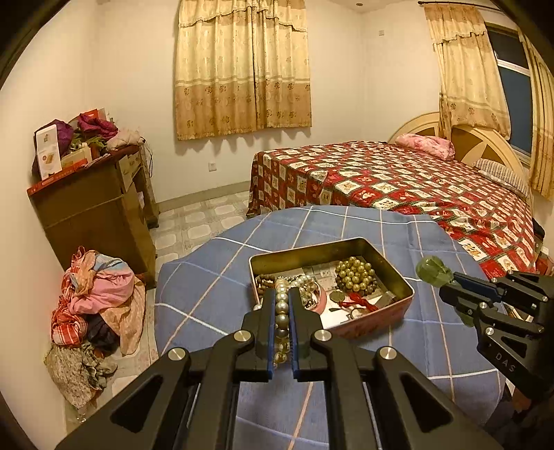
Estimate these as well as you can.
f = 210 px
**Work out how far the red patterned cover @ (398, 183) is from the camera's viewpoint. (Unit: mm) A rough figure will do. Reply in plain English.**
The depth is 706 mm.

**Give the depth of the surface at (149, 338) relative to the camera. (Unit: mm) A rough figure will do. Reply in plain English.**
About 807 mm from the camera.

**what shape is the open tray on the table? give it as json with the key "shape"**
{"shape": "rectangular"}

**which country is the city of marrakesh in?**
morocco

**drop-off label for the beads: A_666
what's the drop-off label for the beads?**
A_666

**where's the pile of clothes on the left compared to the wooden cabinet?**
the pile of clothes is on the floor next to the cabinet.

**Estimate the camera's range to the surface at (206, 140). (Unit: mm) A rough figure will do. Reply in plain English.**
Roughly 1904 mm.

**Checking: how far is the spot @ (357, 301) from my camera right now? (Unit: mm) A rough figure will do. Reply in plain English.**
The camera is 266 mm from the spot @ (357, 301).

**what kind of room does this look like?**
a bedroom

